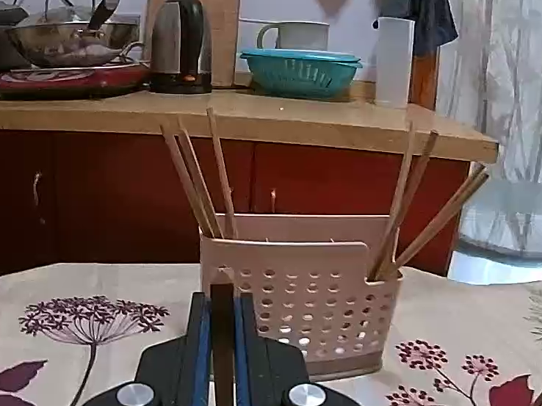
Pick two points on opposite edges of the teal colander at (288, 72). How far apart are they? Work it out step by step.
Actual size ~ 23.7 cm
Edge pixels: (251, 70), (353, 77)
Size in the image = sqrt((353 - 251)**2 + (77 - 70)**2) = 102 px
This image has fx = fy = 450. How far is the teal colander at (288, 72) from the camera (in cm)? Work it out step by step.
Depth = focal length * actual size / size in the image = 450 * 23.7 / 102 = 104.6 cm
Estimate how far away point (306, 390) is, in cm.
7.7
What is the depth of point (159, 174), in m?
0.770
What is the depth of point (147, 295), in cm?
55.5
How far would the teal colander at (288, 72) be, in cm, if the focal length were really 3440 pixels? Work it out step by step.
Depth = focal length * actual size / size in the image = 3440 * 23.7 / 102 = 799.3 cm
